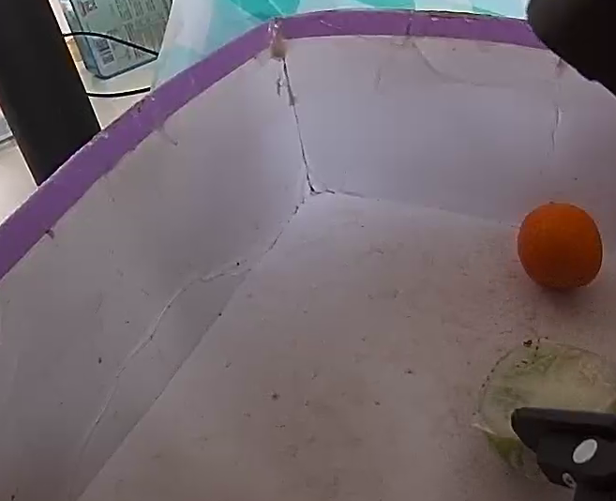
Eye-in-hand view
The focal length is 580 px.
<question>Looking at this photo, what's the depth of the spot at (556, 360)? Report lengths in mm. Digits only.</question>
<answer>211</answer>
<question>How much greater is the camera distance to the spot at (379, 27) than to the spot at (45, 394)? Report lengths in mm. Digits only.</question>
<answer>98</answer>
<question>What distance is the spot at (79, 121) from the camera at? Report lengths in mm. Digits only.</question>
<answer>410</answer>
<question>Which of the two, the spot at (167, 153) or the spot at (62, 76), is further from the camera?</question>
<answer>spot at (62, 76)</answer>
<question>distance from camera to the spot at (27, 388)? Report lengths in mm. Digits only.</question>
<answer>195</answer>
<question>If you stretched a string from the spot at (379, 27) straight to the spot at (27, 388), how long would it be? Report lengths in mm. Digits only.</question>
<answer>253</answer>
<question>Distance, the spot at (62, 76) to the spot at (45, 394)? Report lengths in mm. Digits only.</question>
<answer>276</answer>
